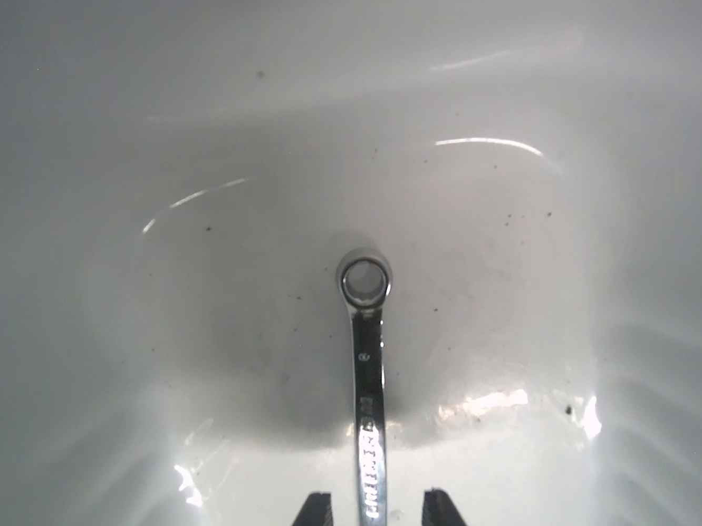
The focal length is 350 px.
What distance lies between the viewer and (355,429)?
0.359 ft

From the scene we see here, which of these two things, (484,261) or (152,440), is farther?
(152,440)

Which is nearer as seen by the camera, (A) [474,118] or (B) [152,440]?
(A) [474,118]

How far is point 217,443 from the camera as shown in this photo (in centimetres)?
11.4

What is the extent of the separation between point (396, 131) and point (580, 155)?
0.146ft

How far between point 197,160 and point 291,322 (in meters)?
0.046

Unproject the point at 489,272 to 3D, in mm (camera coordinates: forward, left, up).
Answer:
(94, -38, -3)

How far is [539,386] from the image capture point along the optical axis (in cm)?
10.1

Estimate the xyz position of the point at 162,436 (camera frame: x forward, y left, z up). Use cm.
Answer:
(11.6, 6.0, -5.3)

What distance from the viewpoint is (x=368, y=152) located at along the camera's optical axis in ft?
0.292

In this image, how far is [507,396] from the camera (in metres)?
0.103

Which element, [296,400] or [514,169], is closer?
[514,169]

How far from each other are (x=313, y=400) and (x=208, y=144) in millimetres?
73

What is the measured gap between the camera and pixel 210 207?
0.097m

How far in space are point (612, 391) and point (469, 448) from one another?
4.6 cm

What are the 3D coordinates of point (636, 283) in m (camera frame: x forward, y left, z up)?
(0.089, -0.077, -0.005)

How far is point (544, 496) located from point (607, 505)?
22mm

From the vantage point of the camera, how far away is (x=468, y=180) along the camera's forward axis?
8.8 centimetres

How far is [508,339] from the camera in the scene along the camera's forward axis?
0.324 ft

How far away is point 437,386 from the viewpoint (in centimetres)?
10.4

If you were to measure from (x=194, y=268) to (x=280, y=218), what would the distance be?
28mm
